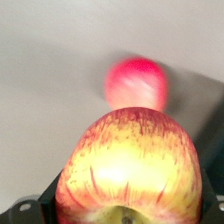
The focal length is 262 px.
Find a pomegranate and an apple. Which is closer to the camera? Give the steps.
Pomegranate: pixel (136, 83), depth ≈ 29.4 cm
Apple: pixel (131, 176), depth ≈ 10.4 cm
Compare the depths: 10.4 < 29.4
Closer: apple
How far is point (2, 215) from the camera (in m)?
0.11
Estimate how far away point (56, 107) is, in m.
0.38
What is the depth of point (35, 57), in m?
0.37
